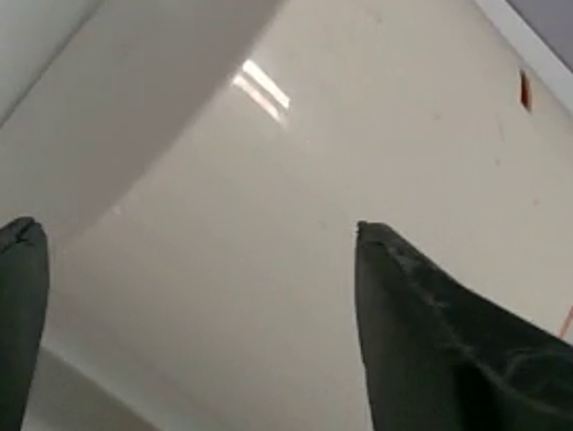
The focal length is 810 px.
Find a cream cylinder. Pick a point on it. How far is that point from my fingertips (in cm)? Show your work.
Where the fingertips would meet: at (198, 239), depth ≈ 14.9 cm
Cream cylinder: at (291, 79), depth ≈ 24.3 cm
Ahead = object depth - fingertip depth = 24.3 - 14.9 = 9.4 cm
Right of the fingertips ≈ 2.4 cm
Down from the fingertips ≈ -3.7 cm
Total distance = √(ahead² + right² + down²) = √(9.4² + 2.4² + (-3.7)²) = 10.4 cm
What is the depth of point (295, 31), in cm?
24.4
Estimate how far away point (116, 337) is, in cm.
27.0
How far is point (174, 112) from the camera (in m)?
0.24
